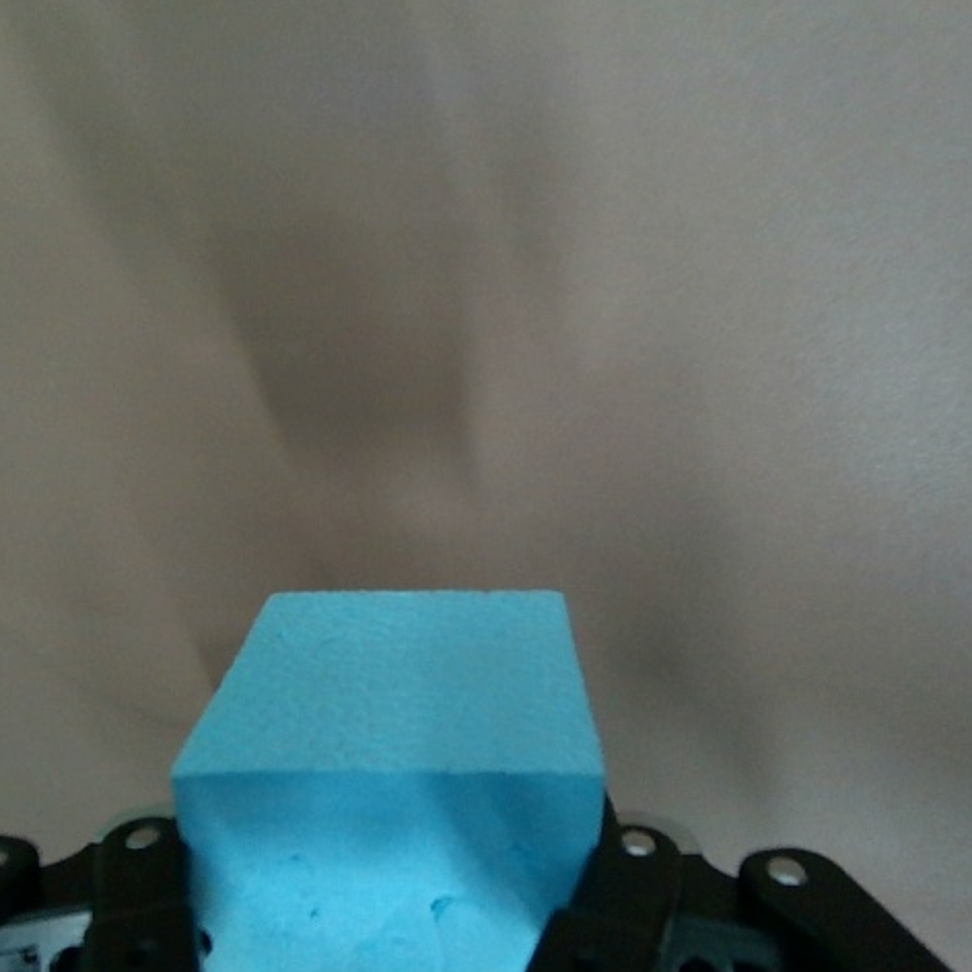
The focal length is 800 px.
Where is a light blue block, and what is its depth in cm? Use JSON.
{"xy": [388, 779], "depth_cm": 10.3}
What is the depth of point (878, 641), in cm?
25.5
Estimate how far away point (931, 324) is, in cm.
21.1
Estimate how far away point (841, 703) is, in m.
0.268
